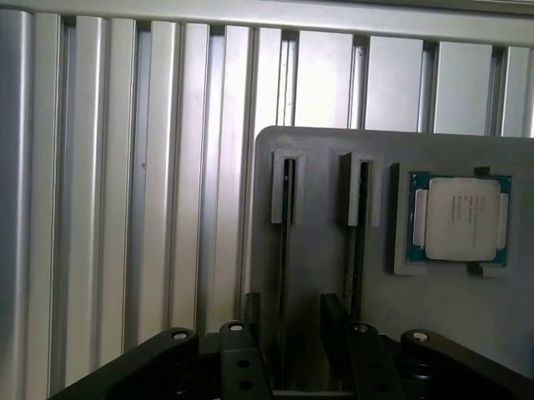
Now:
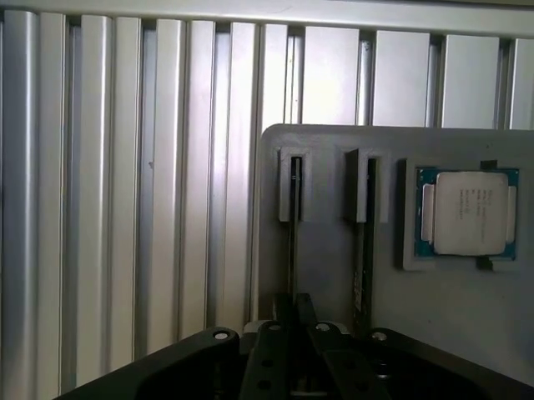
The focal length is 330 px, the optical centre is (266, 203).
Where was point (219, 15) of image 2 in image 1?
[214, 18]
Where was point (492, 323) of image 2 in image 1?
[483, 329]
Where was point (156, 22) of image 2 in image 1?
[151, 24]
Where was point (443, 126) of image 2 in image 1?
[436, 130]
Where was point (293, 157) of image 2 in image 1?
[286, 160]
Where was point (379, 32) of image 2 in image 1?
[372, 37]
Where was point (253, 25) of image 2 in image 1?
[247, 28]
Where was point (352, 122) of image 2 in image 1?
[345, 125]
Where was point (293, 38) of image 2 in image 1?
[287, 42]
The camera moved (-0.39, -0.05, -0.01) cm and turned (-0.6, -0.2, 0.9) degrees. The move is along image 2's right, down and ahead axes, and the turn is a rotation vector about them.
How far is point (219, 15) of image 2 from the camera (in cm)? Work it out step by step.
In image 1: (214, 18)
Lens distortion: small
Without the rotation = (214, 18) rotated by (0.6, 0.2, -0.9) degrees = (212, 14)
Parallax in x = 212 - 219 = -7 px, too small to triangulate
Estimated depth ~ 17.7 cm
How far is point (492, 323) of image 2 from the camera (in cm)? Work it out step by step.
In image 1: (483, 329)
Lens distortion: small
Without the rotation = (483, 329) rotated by (0.6, 0.2, -0.9) degrees = (486, 322)
Parallax in x = 486 - 492 = -6 px, too small to triangulate
Estimated depth ~ 18.2 cm
